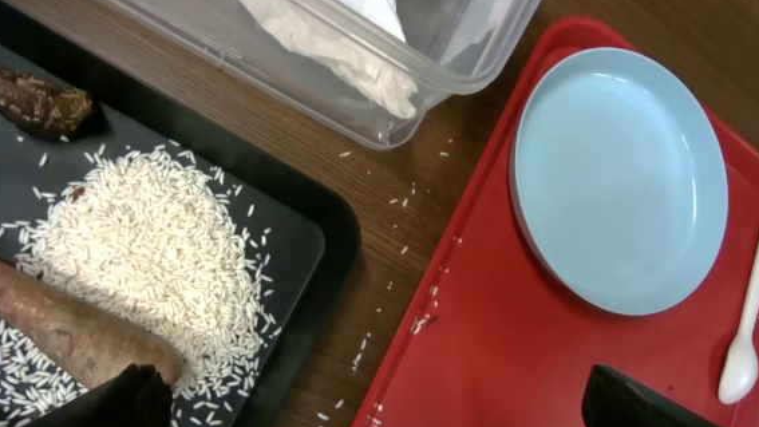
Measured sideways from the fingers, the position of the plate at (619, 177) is 0.177 metres to the right.
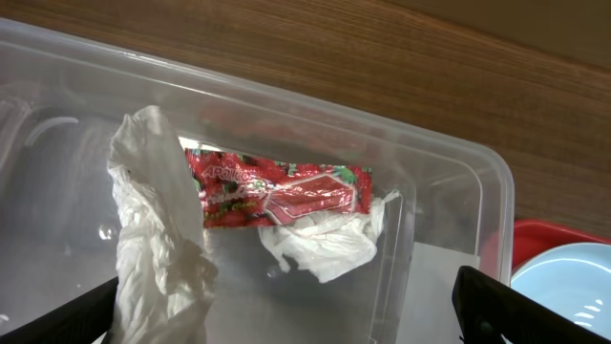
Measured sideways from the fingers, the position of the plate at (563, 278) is 0.203 metres to the right.
